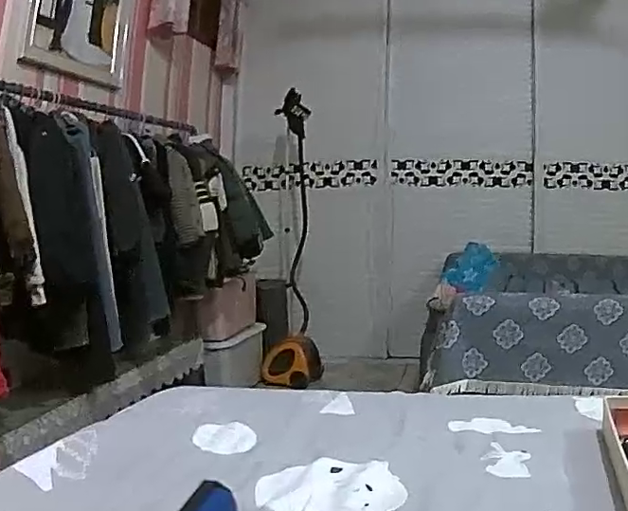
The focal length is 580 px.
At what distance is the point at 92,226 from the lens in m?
1.718

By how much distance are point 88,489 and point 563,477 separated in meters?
0.361

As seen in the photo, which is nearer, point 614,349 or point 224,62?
point 614,349

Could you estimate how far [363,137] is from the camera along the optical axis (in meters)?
3.664

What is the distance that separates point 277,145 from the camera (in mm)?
3821

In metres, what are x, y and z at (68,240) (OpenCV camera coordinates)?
(-0.724, -0.057, 1.597)

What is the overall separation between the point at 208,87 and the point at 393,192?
1395mm

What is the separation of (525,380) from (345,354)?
7.479 feet

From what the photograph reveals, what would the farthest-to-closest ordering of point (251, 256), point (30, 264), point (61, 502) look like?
point (251, 256), point (30, 264), point (61, 502)

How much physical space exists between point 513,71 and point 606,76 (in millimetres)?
594

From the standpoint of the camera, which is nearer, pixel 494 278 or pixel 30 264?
pixel 30 264

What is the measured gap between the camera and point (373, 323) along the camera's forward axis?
3668mm

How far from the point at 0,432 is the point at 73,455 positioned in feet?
4.057

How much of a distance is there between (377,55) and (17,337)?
2778 millimetres

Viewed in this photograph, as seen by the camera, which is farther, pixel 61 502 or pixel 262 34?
pixel 262 34

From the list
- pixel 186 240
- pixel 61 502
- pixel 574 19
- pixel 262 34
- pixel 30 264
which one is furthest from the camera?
pixel 262 34

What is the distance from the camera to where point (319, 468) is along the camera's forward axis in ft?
1.409

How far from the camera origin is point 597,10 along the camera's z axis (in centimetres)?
318.9

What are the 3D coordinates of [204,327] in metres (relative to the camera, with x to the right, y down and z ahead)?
(-0.568, 0.350, 2.926)

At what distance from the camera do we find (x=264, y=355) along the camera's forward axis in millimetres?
3385

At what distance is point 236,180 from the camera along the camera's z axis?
8.886ft

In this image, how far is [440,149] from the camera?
11.590ft

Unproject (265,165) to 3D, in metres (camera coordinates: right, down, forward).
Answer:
(-0.334, -0.592, 3.848)
